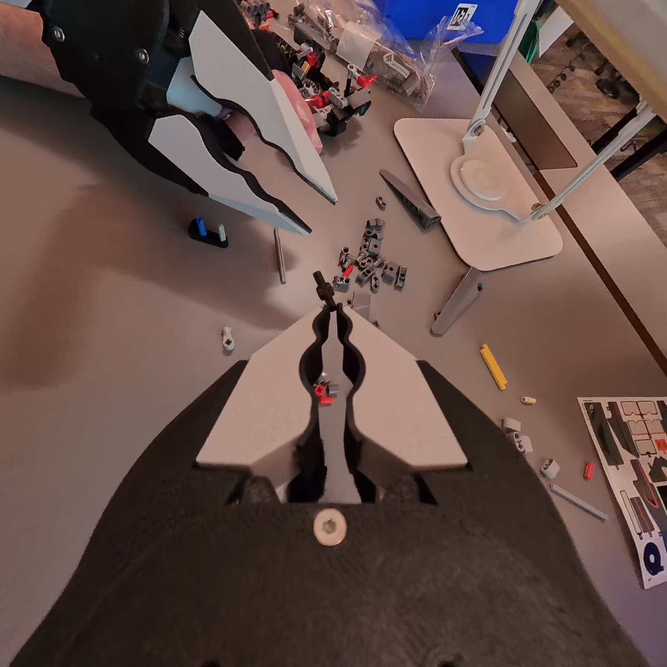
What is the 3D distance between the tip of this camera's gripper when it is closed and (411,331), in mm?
126

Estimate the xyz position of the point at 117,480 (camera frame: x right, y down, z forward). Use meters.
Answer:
(-0.130, 0.088, 0.169)

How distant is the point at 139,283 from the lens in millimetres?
211

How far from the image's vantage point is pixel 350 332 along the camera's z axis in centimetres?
10.9

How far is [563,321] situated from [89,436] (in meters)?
0.432

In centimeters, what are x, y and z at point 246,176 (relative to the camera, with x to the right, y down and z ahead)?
(-5.2, -9.4, 16.8)

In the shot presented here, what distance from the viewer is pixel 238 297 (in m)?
0.227

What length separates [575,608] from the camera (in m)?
0.044

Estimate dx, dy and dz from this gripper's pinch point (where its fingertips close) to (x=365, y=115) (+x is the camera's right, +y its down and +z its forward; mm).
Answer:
(40, -255, 194)

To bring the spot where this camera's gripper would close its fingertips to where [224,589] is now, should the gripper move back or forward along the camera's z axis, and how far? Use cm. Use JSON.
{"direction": "back", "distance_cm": 11.0}

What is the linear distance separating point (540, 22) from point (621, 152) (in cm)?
108.9

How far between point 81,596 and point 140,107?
0.690 ft

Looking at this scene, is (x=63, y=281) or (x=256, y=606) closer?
(x=256, y=606)

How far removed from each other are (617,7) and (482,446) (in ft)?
0.982

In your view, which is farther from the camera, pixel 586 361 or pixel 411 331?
pixel 586 361

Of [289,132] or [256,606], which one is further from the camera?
[289,132]

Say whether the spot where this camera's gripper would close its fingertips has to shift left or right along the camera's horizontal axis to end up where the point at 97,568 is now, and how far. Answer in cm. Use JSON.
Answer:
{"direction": "left", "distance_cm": 4.0}

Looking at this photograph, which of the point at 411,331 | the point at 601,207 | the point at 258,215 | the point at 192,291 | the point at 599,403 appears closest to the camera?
the point at 258,215

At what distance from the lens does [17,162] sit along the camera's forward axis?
0.718ft

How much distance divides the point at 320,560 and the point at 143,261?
0.244 m

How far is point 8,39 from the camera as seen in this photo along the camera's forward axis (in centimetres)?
19.9

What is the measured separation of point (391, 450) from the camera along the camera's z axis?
0.218 ft

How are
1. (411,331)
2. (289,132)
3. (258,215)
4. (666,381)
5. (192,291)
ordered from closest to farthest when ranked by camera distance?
(289,132) < (258,215) < (192,291) < (411,331) < (666,381)

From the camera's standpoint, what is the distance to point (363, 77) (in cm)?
27.8

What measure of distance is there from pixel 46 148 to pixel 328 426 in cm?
32.0

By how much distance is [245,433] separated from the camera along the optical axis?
0.070 m

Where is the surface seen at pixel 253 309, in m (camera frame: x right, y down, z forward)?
(-0.065, -0.020, 0.227)
